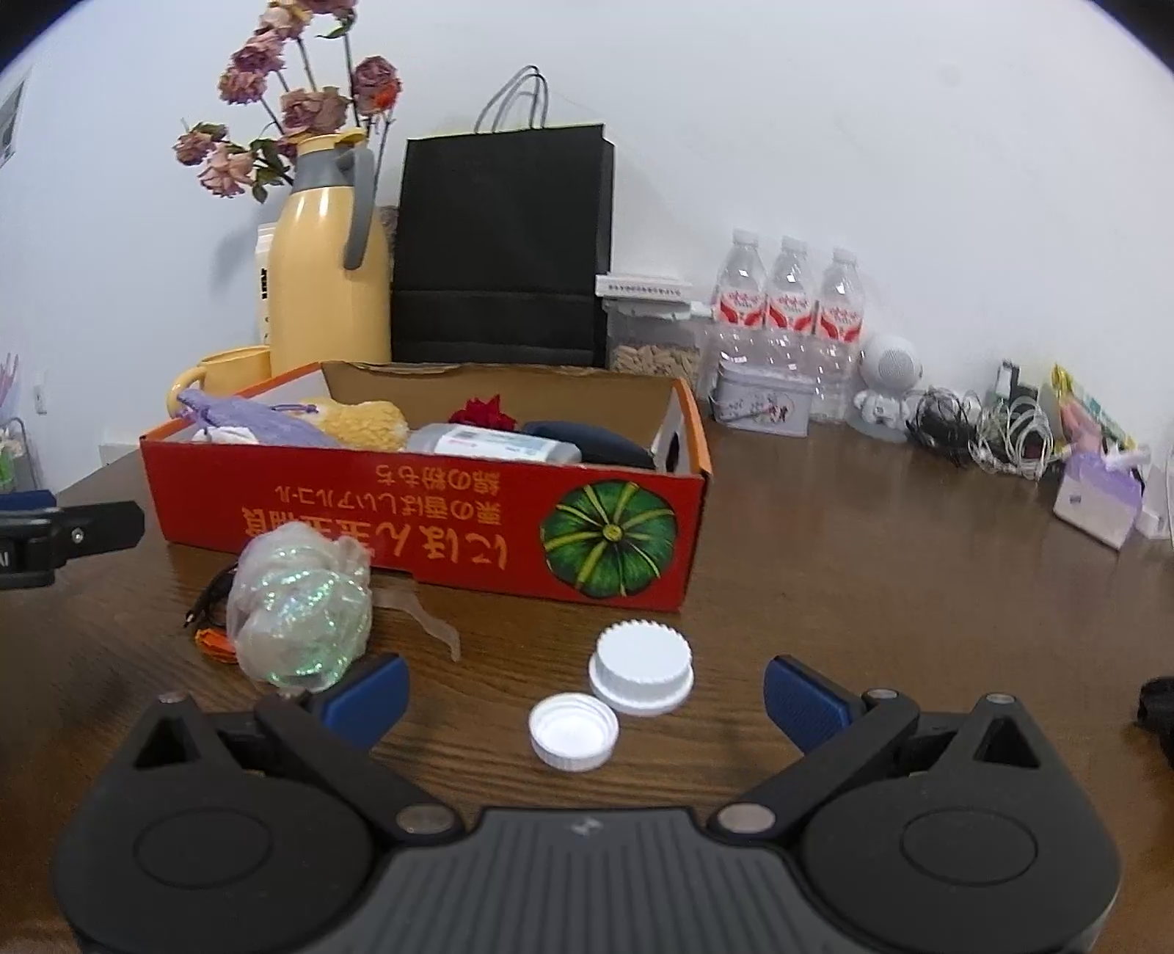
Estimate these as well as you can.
Moving the yellow plush and the ribbed white cap located at <642, 664> only sideways so that one eclipses the other as seen from the camera, which does the eclipsing, the yellow plush or the ribbed white cap located at <642, 664>?
Answer: the ribbed white cap
When swapping the yellow plush and the ribbed white cap located at <642, 664>, which object travels toward the right of the frame: the ribbed white cap located at <642, 664> or the yellow plush?
Answer: the yellow plush
Suppose someone pokes the purple cloth located at <275, 428> so it slides right in the picture; does it go toward the centre or away from the centre of the frame?
Answer: toward the centre
If the image is cropped to the columns between its right edge and the yellow plush's center, is the ribbed white cap located at <642, 664>'s center inside the crop?
Answer: yes
Suppose a leash fixed at the camera lets a toy go as far as the ribbed white cap located at <642, 664> at most. Could the toy get to the yellow plush?
Answer: no
Between saying the purple cloth located at <275, 428> is on the photo's right and saying it is on the photo's left, which is the mistake, the first or the second?
Answer: the first
